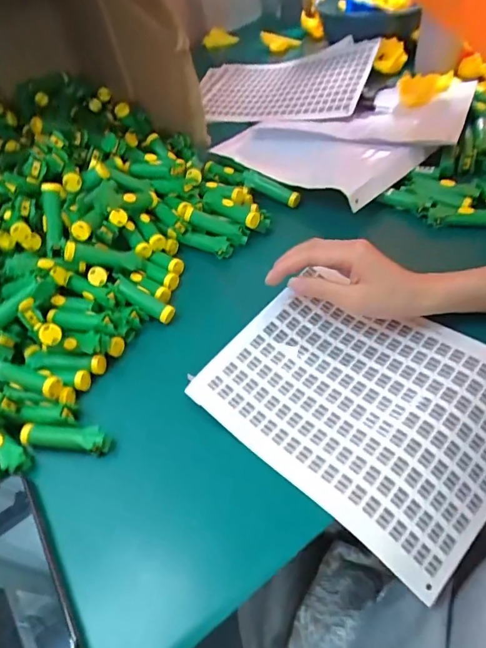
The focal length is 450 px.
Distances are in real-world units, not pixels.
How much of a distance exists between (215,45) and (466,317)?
888 millimetres

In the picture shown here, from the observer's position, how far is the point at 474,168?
1.809ft

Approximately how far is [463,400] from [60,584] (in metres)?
0.360

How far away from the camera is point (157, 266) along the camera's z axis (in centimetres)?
52.7

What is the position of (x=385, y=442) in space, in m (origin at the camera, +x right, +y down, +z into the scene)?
(0.118, 0.098, 0.374)

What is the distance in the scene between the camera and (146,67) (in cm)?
62.6

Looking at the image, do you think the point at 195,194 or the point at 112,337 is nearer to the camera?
the point at 112,337

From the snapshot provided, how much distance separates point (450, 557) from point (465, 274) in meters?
0.239

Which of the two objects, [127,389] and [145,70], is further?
[145,70]

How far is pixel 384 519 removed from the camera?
0.347 meters

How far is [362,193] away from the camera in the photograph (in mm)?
522

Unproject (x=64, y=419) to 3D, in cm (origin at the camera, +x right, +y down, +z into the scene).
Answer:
(-16.3, 8.7, 41.2)

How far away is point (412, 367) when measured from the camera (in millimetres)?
413

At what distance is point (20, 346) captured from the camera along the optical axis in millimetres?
470

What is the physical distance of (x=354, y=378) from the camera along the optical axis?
41.8 centimetres

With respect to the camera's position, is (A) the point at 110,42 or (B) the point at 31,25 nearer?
(A) the point at 110,42

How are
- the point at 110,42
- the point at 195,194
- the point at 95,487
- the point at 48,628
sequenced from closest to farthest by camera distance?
the point at 48,628 → the point at 95,487 → the point at 195,194 → the point at 110,42

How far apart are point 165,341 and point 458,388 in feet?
0.952

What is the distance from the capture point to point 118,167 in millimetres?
570

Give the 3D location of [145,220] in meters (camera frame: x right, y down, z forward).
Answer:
(-0.119, -0.126, 0.548)

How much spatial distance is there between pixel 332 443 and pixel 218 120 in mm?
602

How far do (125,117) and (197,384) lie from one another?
429 mm

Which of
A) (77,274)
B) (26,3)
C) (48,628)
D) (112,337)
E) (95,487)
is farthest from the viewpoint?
(26,3)
